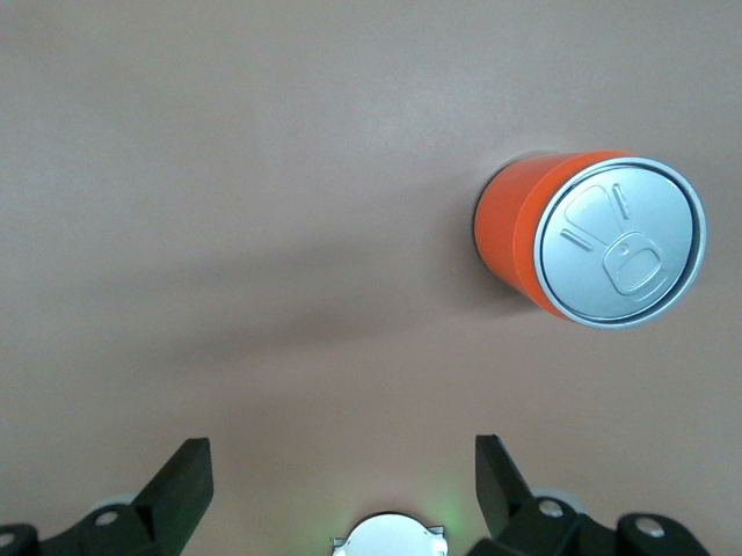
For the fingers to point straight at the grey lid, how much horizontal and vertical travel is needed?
Right 25 cm / up 8 cm

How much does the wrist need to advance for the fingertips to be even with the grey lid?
27 cm

